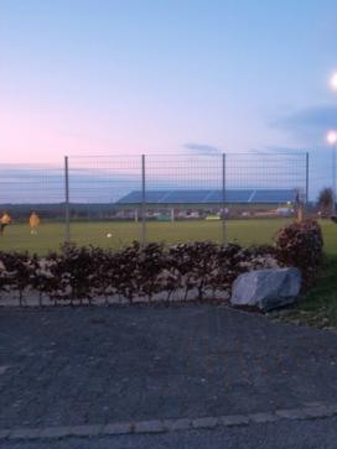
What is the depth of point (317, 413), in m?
5.088
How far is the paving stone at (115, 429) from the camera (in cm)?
477.3
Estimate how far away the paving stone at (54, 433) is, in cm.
471.5
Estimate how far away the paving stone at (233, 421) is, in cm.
491.8
